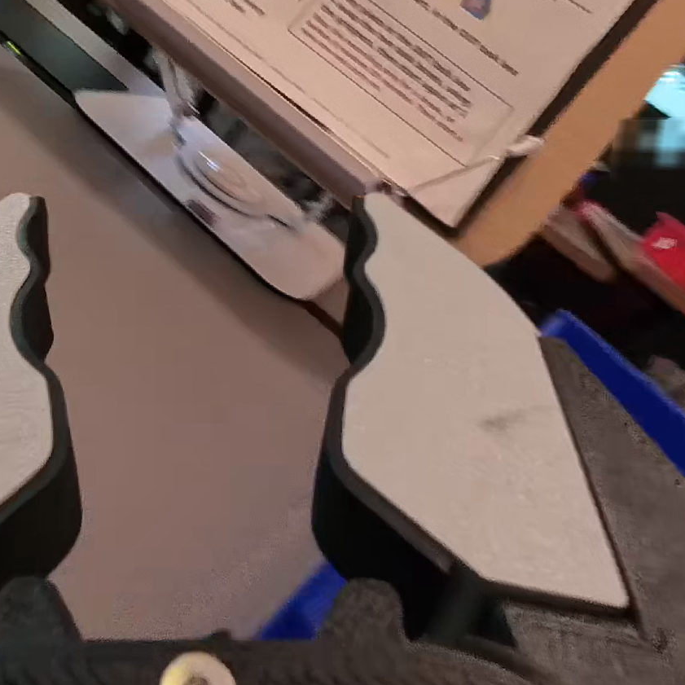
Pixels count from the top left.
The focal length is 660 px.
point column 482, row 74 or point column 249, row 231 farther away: point column 249, row 231
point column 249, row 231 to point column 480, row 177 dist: 16.6 cm
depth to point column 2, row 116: 34.6 cm
